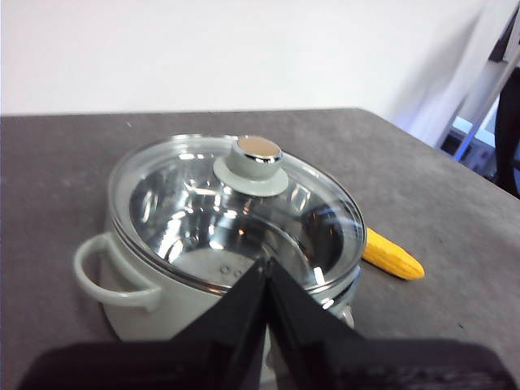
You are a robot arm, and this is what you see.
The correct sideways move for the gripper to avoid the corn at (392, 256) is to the left.
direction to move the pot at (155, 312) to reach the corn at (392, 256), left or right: right
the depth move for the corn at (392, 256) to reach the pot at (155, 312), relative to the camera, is closer
